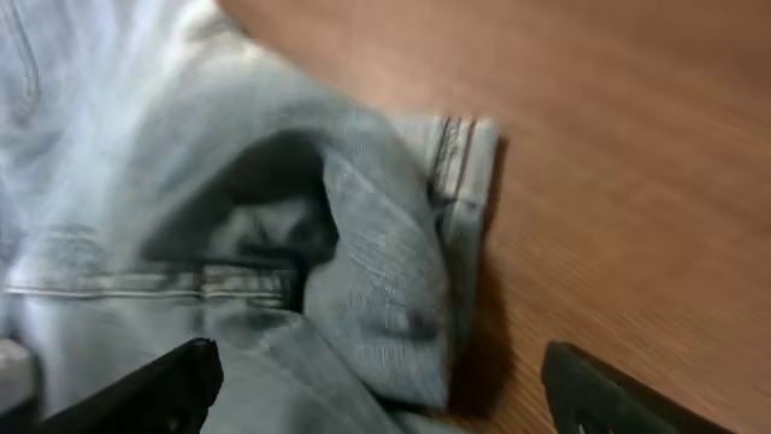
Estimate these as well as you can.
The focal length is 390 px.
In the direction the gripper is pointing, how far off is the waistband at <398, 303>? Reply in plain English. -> Moving straight along its axis, the tool tip reaches the level of the waistband at <398, 303> after 3.8 cm.
